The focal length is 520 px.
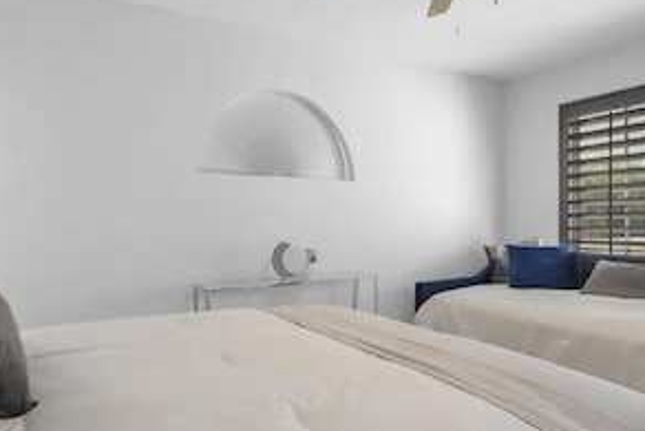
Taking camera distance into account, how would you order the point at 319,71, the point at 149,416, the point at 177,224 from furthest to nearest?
the point at 319,71 > the point at 177,224 > the point at 149,416

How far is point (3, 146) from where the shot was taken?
2.72 m

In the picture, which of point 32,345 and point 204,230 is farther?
point 204,230

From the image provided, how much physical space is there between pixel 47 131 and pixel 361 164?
229cm

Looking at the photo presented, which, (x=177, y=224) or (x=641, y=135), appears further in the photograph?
(x=641, y=135)

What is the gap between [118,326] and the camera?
173cm

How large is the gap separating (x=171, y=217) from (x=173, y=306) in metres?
0.57

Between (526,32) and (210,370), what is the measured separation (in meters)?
3.47

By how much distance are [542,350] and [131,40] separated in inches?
118

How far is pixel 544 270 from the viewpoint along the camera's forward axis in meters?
3.98

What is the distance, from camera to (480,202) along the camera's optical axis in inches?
193

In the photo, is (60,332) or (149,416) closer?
(149,416)

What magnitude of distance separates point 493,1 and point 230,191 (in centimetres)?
201

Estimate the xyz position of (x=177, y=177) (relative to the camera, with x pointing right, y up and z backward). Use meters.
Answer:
(-0.97, 0.24, -3.31)

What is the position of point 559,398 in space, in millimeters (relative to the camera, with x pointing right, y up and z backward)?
(472, -375, -1102)

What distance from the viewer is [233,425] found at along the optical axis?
91cm

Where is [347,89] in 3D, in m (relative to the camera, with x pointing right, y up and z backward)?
(0.16, 0.97, -4.11)

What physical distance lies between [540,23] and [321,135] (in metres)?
1.71

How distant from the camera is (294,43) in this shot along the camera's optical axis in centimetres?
384

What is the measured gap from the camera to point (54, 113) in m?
2.86

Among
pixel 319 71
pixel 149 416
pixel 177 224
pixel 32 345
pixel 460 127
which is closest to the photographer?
pixel 149 416

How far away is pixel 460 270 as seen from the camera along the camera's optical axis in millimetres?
4794

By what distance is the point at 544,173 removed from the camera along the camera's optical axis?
4726 millimetres
